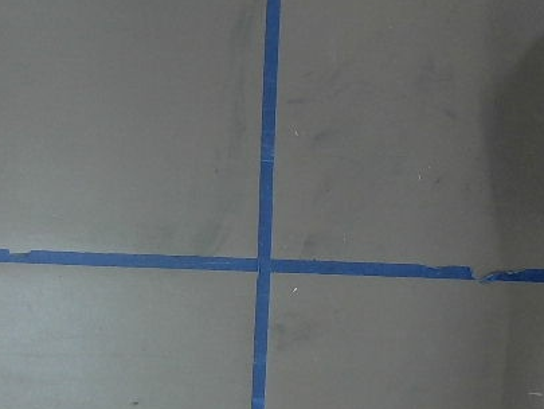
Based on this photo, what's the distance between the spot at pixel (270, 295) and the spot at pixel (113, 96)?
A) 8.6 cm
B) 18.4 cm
B
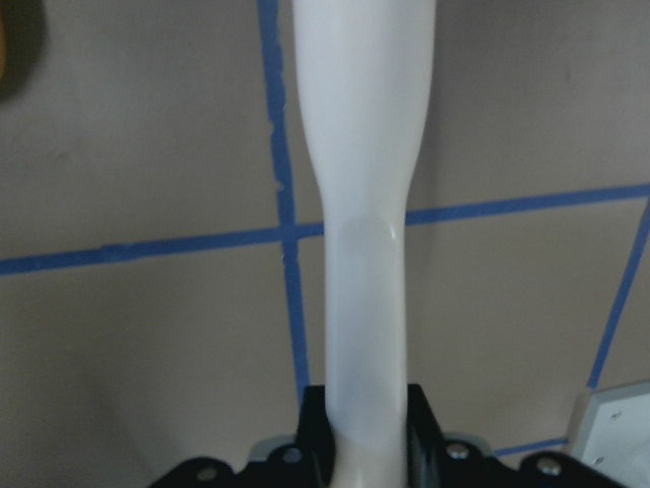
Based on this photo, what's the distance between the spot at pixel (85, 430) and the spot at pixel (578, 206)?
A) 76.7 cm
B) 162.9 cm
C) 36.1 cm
C
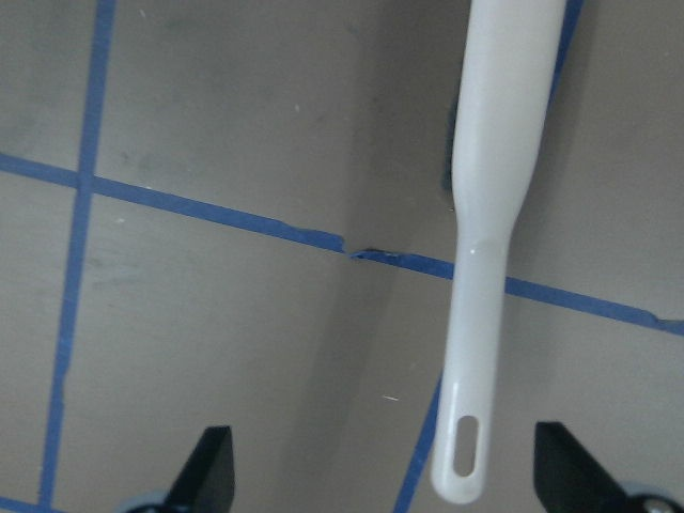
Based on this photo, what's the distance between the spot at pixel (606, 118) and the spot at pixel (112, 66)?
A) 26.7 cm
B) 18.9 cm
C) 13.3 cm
A
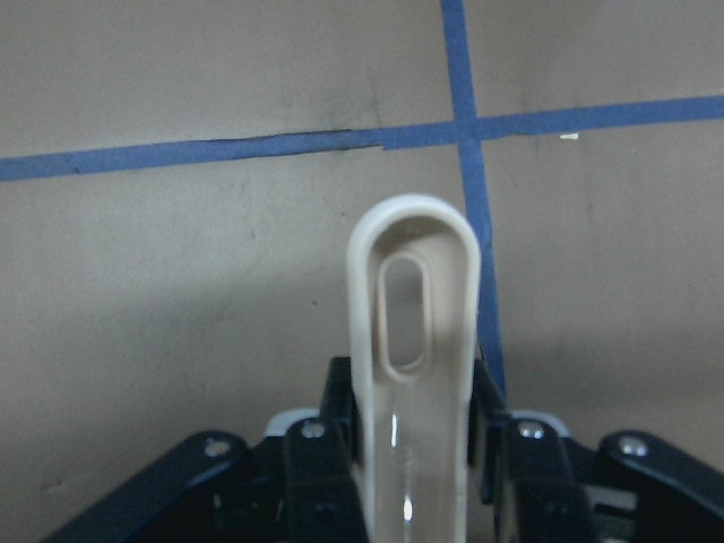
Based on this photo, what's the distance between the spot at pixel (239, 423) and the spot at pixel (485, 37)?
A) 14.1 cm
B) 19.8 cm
B
